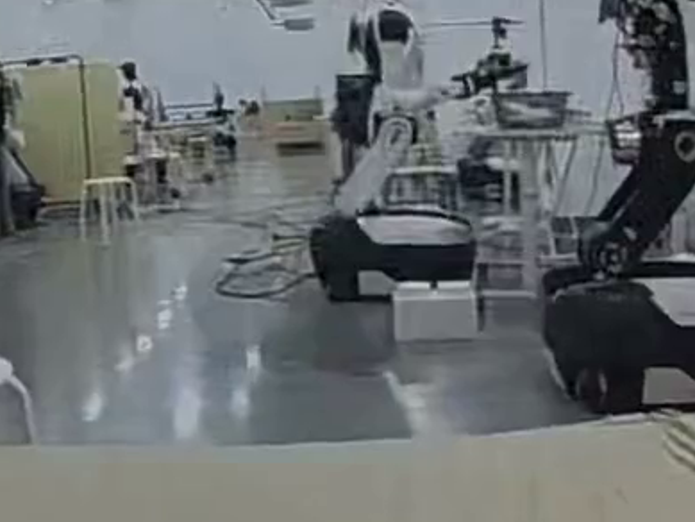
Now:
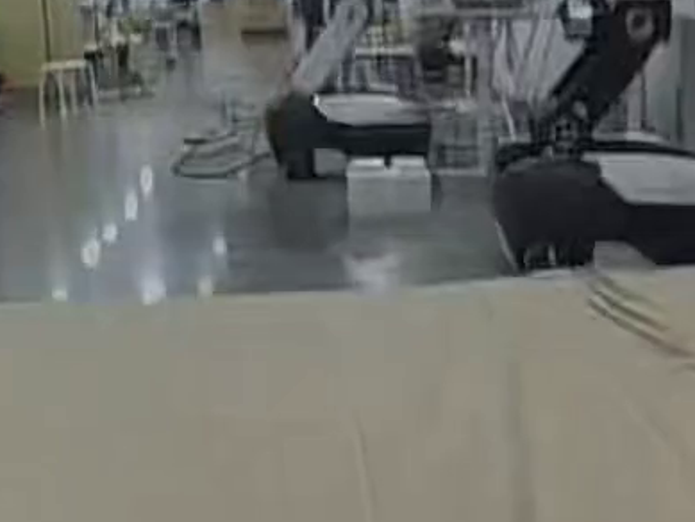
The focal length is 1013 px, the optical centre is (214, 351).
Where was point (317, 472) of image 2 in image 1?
out of view
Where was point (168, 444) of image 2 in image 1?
out of view
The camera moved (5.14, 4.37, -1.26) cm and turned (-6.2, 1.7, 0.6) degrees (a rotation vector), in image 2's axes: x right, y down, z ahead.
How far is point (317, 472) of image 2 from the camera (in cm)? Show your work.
Match in image 1: out of view, so can't triangulate
Depth ≈ 74.7 cm
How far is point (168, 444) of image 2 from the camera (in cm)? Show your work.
Match in image 1: out of view, so can't triangulate
Depth ≈ 81.3 cm
